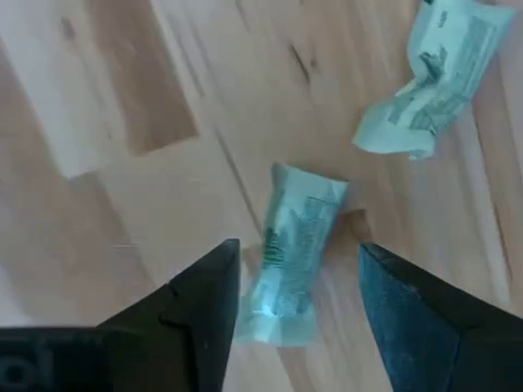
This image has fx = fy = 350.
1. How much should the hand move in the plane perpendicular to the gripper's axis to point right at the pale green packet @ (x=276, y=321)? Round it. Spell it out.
left by one centimetre, down by three centimetres
